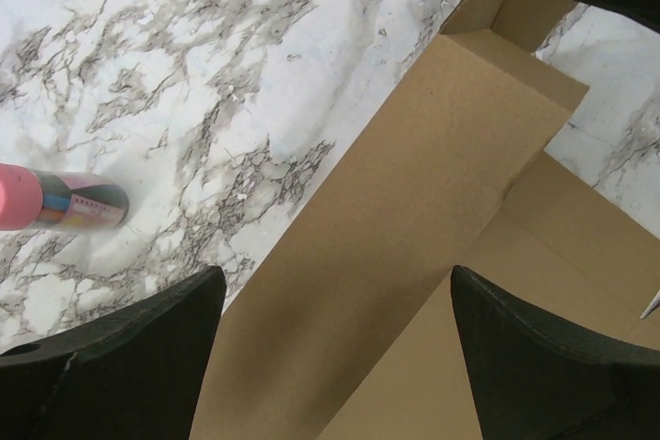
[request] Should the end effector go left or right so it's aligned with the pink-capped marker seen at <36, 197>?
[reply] left
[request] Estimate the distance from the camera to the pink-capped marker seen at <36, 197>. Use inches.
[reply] 9.9 inches
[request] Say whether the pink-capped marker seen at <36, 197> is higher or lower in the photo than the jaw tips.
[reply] higher
